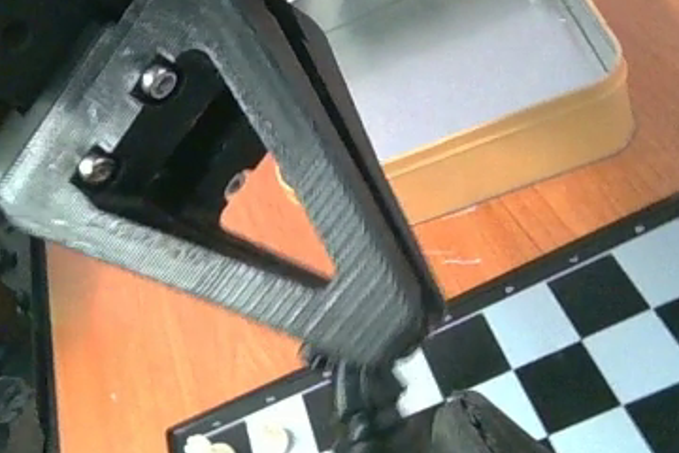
[request] hey which is nearer the gripper tips, the chessboard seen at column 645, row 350 or the tray seen at column 483, row 67? Tell me briefly.
[reply] The closer one is the chessboard.
